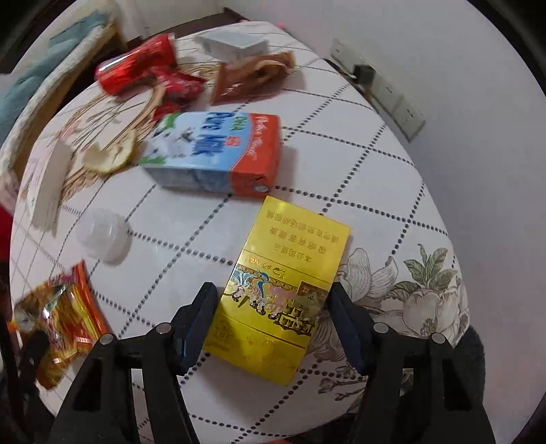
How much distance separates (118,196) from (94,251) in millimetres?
50

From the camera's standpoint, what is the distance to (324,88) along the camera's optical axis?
173 mm

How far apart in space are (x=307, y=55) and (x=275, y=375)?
0.321m

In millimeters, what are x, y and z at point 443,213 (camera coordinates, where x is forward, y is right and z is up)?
(424, 462, 45)

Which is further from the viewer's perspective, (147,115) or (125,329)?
(147,115)

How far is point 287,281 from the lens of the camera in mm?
103

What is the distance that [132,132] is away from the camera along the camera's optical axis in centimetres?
14.8

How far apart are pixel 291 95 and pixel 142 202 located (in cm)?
16.1

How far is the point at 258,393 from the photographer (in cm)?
10.1

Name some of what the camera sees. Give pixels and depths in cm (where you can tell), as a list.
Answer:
- clear plastic cup (102, 237)
- flat yellow box (290, 269): 10.5 cm
- milk carton (218, 153): 11.3 cm

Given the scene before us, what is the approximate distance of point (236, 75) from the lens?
153 mm

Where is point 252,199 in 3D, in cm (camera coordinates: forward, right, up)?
(13.8, -1.2, 2.1)

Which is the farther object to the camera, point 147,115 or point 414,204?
point 147,115

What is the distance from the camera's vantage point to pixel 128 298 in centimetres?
11.8

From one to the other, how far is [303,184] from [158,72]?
17.4 centimetres

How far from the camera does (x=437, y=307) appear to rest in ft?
0.362

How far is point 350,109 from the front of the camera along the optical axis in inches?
6.47

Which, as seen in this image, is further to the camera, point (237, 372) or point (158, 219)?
point (158, 219)
